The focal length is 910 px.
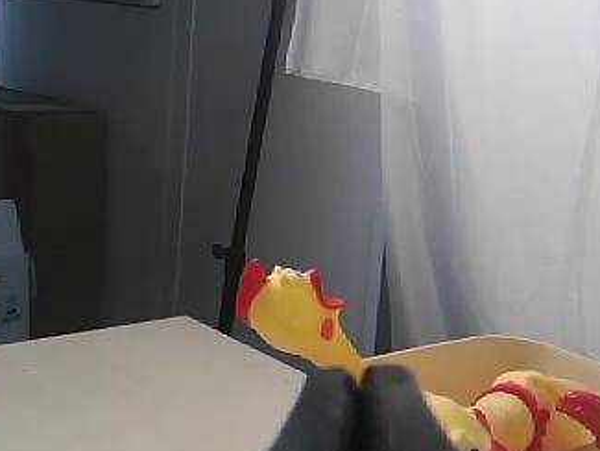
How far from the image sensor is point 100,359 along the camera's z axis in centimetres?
105.0

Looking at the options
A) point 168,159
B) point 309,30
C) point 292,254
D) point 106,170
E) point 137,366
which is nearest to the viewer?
point 137,366

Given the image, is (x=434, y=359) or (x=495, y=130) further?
(x=495, y=130)

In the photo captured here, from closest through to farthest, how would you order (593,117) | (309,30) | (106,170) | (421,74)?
(593,117), (421,74), (309,30), (106,170)

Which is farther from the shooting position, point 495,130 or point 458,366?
point 495,130

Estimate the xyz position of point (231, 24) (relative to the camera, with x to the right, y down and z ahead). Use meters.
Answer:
(-0.127, -0.375, 1.700)

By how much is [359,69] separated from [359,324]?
1.336 feet

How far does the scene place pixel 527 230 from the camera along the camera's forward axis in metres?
1.024

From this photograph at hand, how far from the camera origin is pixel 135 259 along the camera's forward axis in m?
2.040

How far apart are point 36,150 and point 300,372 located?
109.6cm

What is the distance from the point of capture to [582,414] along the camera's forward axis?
54.3cm

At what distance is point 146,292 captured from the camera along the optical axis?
2016 millimetres

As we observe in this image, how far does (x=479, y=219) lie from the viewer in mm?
1093

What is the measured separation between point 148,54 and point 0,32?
76.2 cm

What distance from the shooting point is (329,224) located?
1.501 m

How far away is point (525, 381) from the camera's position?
1.902ft

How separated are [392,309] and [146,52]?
0.902m

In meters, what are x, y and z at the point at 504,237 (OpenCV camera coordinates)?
(0.241, 0.014, 1.056)

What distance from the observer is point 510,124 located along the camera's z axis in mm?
1033

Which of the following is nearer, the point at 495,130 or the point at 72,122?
the point at 495,130

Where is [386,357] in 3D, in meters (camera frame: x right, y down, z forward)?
(0.068, 0.103, 0.715)

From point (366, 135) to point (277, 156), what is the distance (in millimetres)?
232

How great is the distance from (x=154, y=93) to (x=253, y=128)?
68.1 cm
